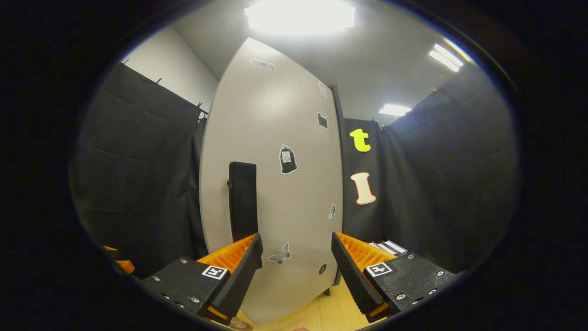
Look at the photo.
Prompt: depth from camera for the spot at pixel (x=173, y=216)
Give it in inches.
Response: 25.6in

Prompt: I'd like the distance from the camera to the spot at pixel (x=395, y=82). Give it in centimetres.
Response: 175.5cm

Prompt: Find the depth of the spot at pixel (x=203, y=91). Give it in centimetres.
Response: 156.7cm

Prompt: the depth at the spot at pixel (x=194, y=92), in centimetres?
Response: 134.7cm

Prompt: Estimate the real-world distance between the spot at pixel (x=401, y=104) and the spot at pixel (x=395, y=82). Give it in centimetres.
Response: 89.8cm

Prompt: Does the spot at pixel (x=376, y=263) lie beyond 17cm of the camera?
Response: no

